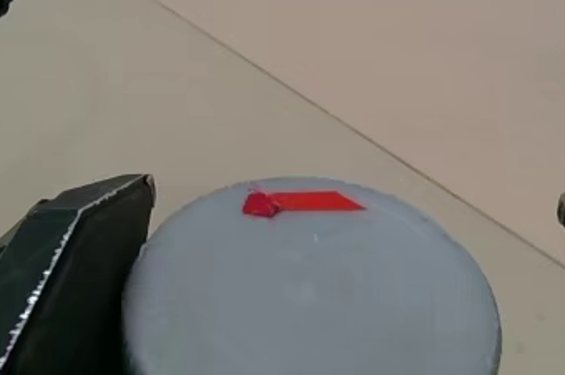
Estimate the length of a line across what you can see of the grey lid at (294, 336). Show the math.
Real size ≈ 4.3 cm
Opposite edges: (123, 308), (497, 370)
Apparent size = √((497 - 123)² + (370 - 308)²) = 379 px
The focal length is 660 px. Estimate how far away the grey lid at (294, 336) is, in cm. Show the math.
Depth = focal length × real size / apparent size = 660 × 4.3 / 379 = 7.5 cm
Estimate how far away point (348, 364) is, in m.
0.069
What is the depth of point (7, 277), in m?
0.065
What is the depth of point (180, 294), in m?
0.075
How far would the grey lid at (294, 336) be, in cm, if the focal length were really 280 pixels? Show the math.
Depth = focal length × real size / apparent size = 280 × 4.3 / 379 = 3.2 cm
